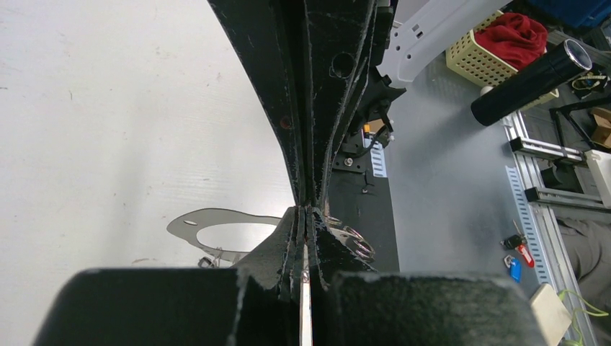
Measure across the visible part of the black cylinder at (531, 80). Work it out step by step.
Real span ≈ 6.7 cm
Opposite edges: (524, 68), (541, 97)
Span in the image = √((541 − 524)² + (97 − 68)²) = 34 px
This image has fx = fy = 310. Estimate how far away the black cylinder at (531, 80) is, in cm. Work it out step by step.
Depth = focal length × real span ÷ span in the image = 310 × 6.7 ÷ 34 = 61.1 cm
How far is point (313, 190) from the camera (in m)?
0.142
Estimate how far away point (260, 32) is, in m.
0.102
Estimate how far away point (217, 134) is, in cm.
45.9
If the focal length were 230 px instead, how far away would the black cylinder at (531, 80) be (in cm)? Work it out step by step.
Depth = focal length × real span ÷ span in the image = 230 × 6.7 ÷ 34 = 45.3 cm
